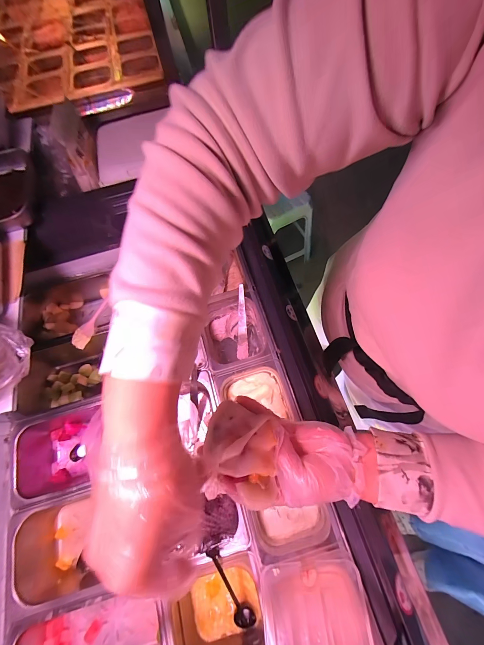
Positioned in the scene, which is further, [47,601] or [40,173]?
[40,173]

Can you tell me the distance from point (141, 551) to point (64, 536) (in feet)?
1.984

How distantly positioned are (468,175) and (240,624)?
73.9cm

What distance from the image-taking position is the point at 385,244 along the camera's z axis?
25.1 centimetres

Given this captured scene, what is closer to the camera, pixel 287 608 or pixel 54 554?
pixel 287 608

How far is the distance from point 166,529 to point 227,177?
9.34 inches

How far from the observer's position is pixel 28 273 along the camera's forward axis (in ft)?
2.016

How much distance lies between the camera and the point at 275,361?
57.8 centimetres

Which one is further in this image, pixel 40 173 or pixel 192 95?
pixel 40 173

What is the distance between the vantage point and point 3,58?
927 mm

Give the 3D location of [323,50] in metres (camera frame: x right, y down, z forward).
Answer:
(0.046, -0.153, 0.149)

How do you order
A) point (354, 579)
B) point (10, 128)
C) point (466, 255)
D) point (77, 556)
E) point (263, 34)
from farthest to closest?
point (10, 128) → point (77, 556) → point (354, 579) → point (466, 255) → point (263, 34)

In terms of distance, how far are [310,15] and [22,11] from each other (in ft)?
5.240

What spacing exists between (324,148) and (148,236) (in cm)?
13.7

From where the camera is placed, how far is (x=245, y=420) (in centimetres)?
27.8

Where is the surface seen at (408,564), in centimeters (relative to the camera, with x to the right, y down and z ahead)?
(47.8, 69.5, 75.9)

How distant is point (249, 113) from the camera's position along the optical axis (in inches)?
6.71

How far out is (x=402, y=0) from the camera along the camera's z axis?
132 millimetres

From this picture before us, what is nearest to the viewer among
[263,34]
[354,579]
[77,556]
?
[263,34]

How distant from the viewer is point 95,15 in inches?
37.36

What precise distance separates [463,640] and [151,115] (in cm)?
217.1

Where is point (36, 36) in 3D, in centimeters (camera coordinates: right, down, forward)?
(-75.5, -105.4, 97.4)

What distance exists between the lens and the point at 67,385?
0.649 metres
